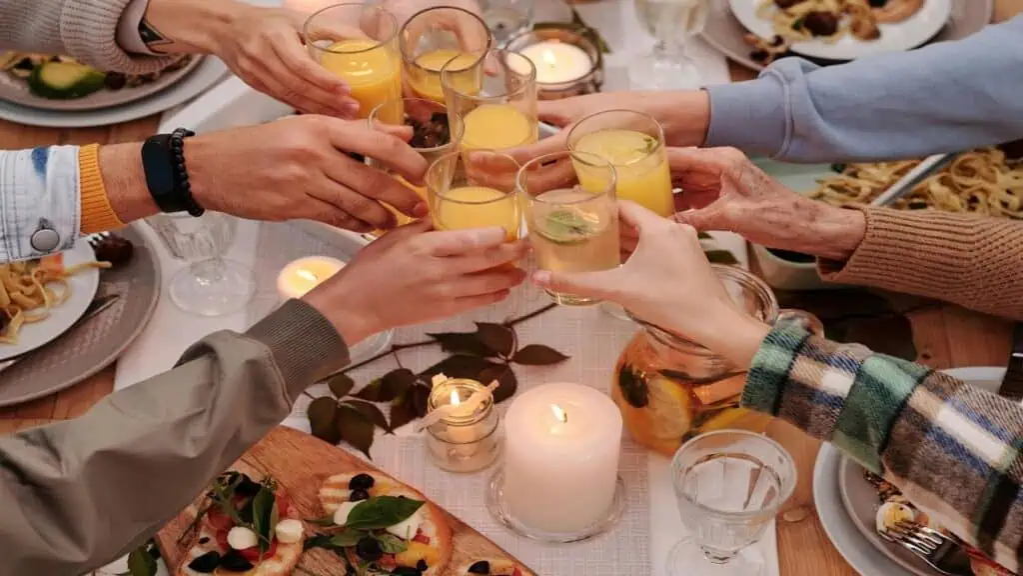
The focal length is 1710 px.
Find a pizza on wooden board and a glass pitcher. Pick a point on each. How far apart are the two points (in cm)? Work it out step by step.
Pizza on wooden board: pixel (382, 527), depth ≈ 116.1 cm
Glass pitcher: pixel (690, 375), depth ≈ 117.7 cm
Gap across the image ≈ 23.5 cm
Depth gap = 117.7 - 116.1 = 1.6 cm
Distance = sqrt(gap across the image^2 + depth gap^2) = sqrt(23.5^2 + 1.6^2) = 23.6 cm
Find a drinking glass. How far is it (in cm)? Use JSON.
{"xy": [569, 215], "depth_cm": 115.2}
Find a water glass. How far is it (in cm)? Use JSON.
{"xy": [727, 500], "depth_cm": 116.3}
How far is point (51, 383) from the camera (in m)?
1.28
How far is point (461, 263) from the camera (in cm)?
118.6
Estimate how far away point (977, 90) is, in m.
1.38
